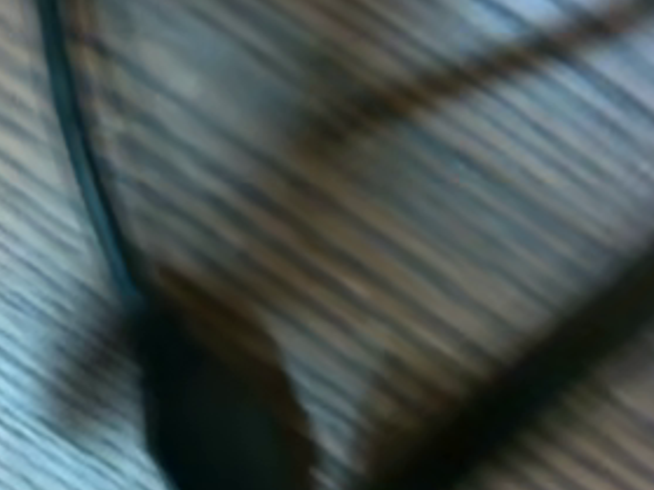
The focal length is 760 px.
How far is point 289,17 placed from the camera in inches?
3.50

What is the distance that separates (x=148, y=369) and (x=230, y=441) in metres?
0.015

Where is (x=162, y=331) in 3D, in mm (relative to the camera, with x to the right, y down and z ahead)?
(-22, 12, 100)

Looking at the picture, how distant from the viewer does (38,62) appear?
0.090m

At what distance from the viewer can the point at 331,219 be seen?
0.315ft

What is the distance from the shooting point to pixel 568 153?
0.308ft

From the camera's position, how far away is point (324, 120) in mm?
92

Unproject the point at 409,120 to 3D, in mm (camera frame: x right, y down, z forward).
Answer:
(9, -14, 93)

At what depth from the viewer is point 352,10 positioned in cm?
8.9

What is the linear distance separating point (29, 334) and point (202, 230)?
1.18 inches

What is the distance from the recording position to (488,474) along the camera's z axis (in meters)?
0.107

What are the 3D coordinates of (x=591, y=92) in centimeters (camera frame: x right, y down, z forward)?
(2.8, -1.6, 9.2)

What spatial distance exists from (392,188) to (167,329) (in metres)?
0.034

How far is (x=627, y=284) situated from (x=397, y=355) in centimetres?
2.7

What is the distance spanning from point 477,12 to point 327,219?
0.028 metres

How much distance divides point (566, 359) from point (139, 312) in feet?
0.177

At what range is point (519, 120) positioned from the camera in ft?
0.304

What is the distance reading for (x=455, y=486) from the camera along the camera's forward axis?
0.354 feet
